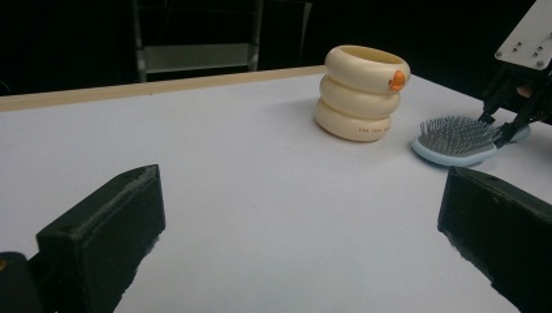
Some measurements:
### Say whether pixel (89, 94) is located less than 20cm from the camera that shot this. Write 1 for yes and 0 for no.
0

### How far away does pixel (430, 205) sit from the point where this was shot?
27.2cm

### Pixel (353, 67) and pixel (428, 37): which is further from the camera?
Pixel (428, 37)

